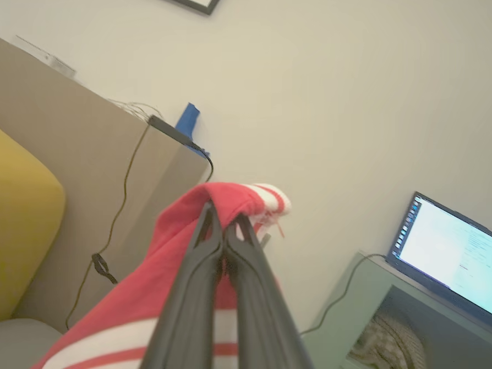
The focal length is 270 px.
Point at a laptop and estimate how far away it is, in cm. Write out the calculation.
Position in the image: (458, 253)
Edge pixels: (439, 295), (479, 223)
Apparent size = √((479 − 439)² + (295 − 223)²) = 82 px
True size ≈ 22.9 cm
Distance from the camera = focal length × true size / apparent size = 270 × 22.9 / 82 = 75.4 cm
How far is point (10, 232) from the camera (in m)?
0.55
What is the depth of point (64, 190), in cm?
71.9
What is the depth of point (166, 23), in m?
1.04
